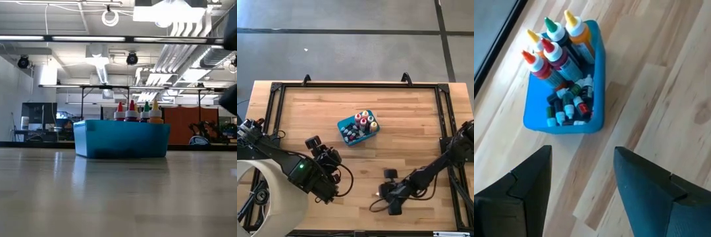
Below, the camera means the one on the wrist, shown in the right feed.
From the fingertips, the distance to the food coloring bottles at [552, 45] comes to 26.0 centimeters.
